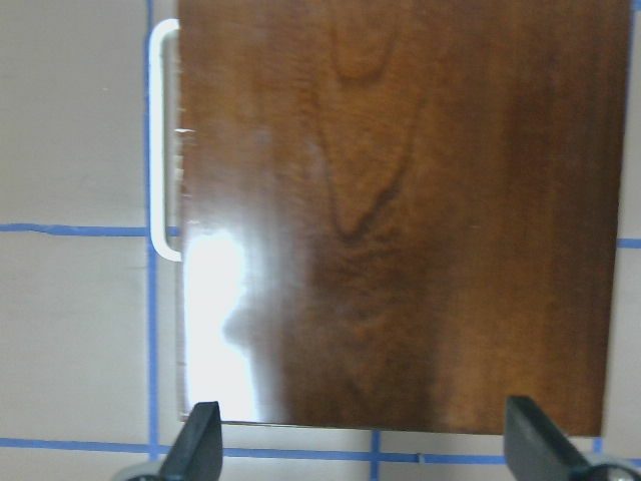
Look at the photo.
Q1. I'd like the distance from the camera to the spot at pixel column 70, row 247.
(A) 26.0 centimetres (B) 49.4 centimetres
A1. B

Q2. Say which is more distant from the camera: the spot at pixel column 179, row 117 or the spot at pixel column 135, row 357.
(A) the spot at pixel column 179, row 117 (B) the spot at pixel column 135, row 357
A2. B

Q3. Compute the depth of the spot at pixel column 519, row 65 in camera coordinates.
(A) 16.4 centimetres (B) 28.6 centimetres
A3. B

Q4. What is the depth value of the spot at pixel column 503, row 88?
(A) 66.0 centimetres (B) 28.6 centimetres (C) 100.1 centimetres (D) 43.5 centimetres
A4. B

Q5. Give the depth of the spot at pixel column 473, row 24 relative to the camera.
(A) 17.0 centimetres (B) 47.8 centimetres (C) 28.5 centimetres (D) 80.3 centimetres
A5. C

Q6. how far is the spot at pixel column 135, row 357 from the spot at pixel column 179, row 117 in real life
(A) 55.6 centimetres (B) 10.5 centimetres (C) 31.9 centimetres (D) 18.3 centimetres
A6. C

